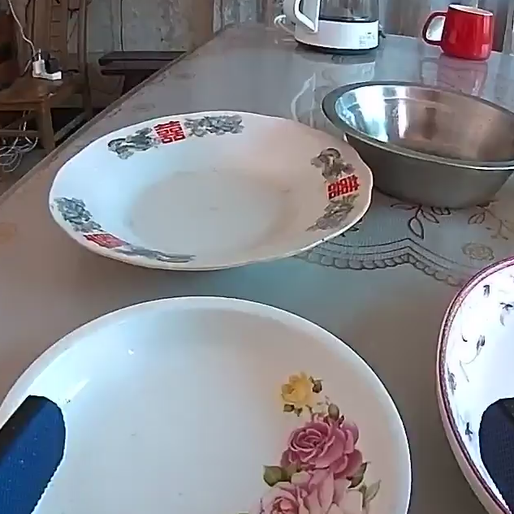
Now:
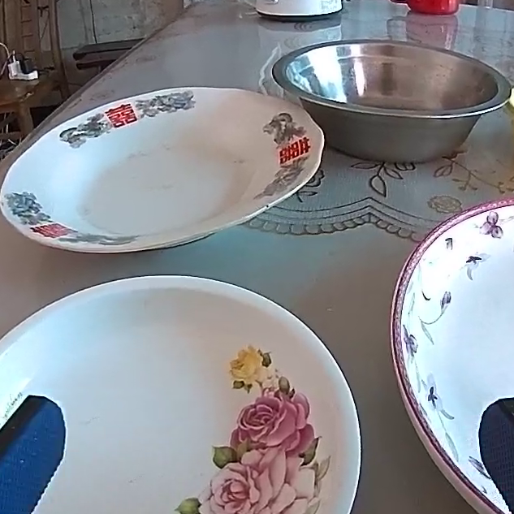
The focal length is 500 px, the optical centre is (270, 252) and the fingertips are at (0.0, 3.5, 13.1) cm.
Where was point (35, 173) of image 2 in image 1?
[82, 179]
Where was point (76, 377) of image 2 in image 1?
[129, 389]
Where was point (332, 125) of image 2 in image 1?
[376, 164]
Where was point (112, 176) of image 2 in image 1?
[158, 191]
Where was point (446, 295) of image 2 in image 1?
[481, 338]
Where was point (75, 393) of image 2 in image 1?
[124, 404]
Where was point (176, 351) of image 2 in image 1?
[231, 371]
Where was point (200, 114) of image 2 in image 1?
[248, 140]
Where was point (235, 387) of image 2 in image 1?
[285, 410]
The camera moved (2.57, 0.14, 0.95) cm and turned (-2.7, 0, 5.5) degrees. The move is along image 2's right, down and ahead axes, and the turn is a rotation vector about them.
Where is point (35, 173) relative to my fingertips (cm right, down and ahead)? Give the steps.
Match in image 1: (82, 179)
Lens distortion: too large to triangulate
Depth ≈ 29.2 cm
Right of the camera ≈ -15.0 cm
Down from the camera ≈ -5.1 cm
Offset = (right, down, depth) − fingertips = (-15.0, -5.1, 29.2) − (0.0, 3.5, 13.1) = (-15.0, -8.6, 16.1) cm
Between the fingers? no
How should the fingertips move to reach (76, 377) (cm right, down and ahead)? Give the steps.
Match in image 1: (129, 389)
Lens distortion: too large to triangulate
Depth ≈ 19.2 cm
Right of the camera ≈ -8.0 cm
Down from the camera ≈ 5.2 cm
Offset = (right, down, depth) − fingertips = (-8.0, 5.2, 19.2) − (0.0, 3.5, 13.1) = (-8.0, 1.7, 6.1) cm
Between the fingers? no
